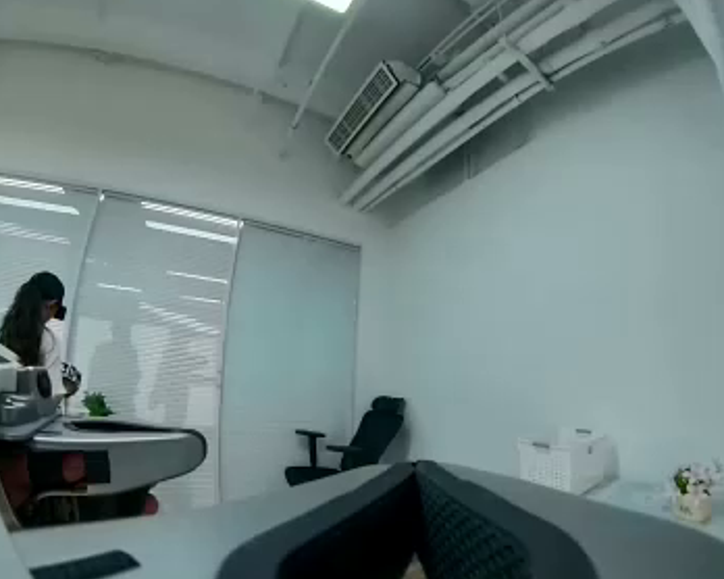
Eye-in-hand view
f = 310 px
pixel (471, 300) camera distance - 1.94 meters.
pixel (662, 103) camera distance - 0.96 meters.
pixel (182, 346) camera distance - 2.12 meters.
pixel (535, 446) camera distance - 1.00 meters.
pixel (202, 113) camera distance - 2.43 meters.
